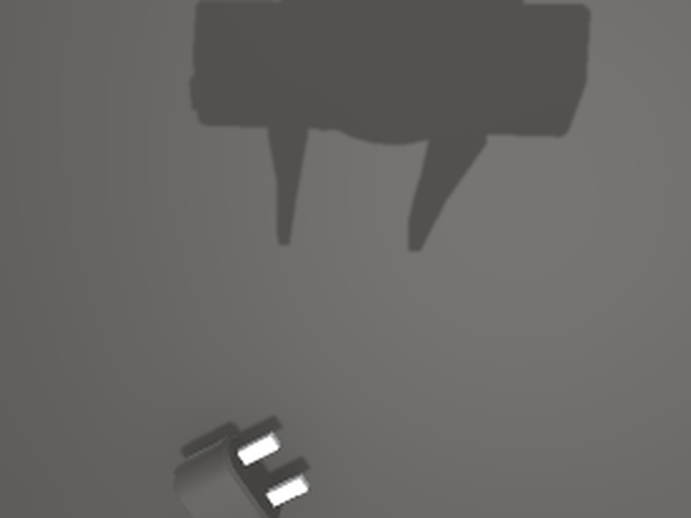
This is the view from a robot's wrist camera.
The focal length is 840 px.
Find the depth of point <143, 231>. Measure in inches. Digits only.

13.1

Need depth of the charger at pixel <234, 489> from the camera. Measure in inches. Digits only.

13.0

Checking: how far is the charger at pixel <234, 489> from point <562, 246>? Measure in inches. Digits only.

6.2

Please estimate how far point <622, 161> lies from point <143, 231>. Measure in inches. Digits only.

7.1

Please tell me the depth of point <567, 43> as seen from the camera. Measure in inches. Digits only.

11.6

please estimate depth for point <679, 491>
Measure in inches. Digits only.

13.2

In this image, is point <281, 304> over 31 in away from the camera? Yes or no?

no

